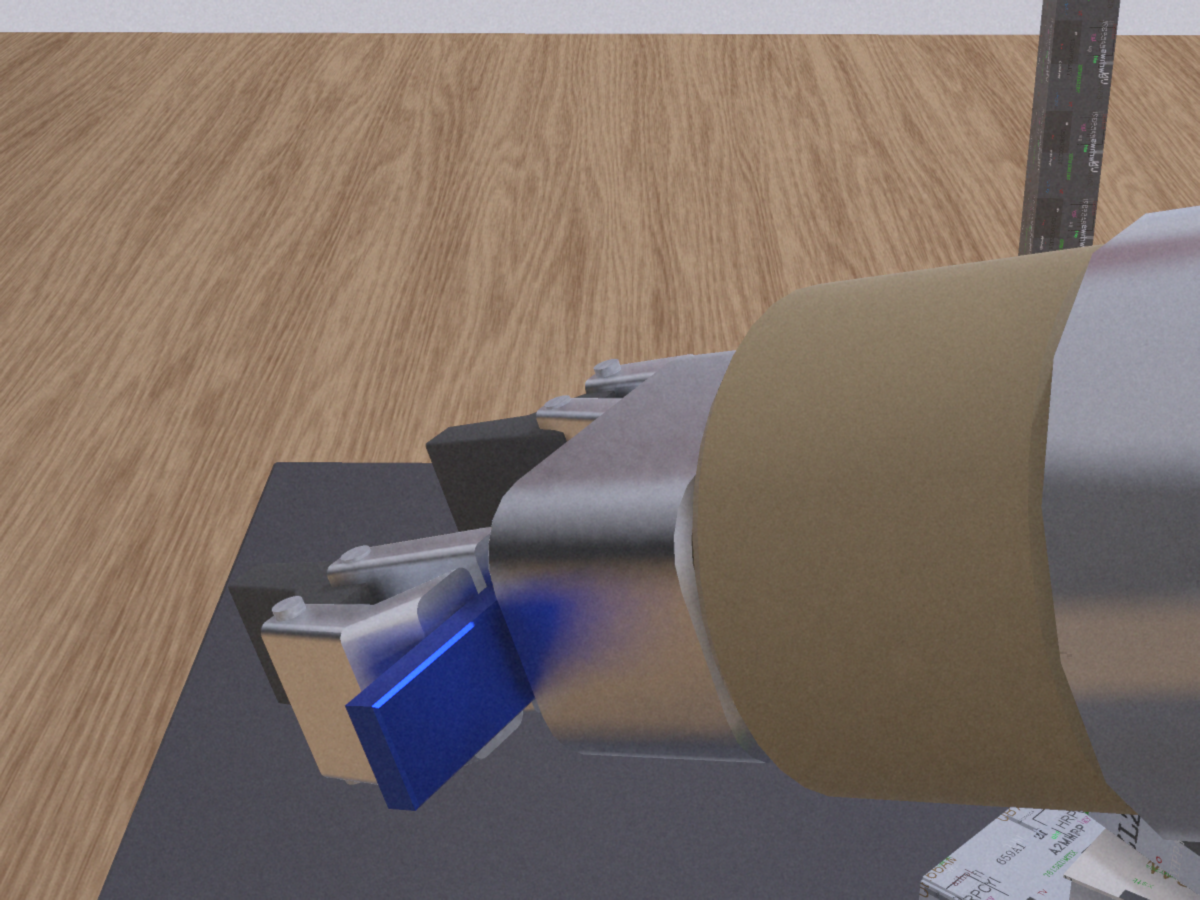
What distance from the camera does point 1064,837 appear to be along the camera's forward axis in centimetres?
57.5

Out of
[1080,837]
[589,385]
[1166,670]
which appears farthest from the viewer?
[1080,837]

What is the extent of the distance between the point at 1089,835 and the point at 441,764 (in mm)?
377

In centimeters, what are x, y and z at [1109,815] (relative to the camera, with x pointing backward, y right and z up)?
(-49.1, 13.2, -9.5)

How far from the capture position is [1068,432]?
0.658ft

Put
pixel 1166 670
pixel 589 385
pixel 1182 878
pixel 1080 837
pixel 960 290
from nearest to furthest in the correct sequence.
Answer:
pixel 1166 670 < pixel 960 290 < pixel 589 385 < pixel 1182 878 < pixel 1080 837

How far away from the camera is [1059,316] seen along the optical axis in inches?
8.37

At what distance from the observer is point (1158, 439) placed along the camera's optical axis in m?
0.19

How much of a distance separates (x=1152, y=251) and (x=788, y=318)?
4.9 cm

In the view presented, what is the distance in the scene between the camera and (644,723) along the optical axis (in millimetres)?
251

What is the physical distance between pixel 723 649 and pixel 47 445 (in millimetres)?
2318

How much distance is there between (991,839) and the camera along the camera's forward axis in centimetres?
57.4

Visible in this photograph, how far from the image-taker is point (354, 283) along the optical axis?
298.8 cm

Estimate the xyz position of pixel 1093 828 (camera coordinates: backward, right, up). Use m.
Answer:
(-0.579, 0.151, -0.116)

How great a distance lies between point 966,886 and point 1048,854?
3.1 cm

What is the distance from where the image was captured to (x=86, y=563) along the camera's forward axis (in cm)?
214.3

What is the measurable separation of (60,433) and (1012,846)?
6.805ft

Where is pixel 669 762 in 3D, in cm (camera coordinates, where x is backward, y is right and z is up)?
(-64.2, 2.4, -10.6)

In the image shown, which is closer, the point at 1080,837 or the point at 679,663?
the point at 679,663

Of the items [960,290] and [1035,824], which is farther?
[1035,824]

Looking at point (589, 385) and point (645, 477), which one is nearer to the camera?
point (645, 477)

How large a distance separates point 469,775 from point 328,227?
2688 mm

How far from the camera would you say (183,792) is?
62.6 centimetres
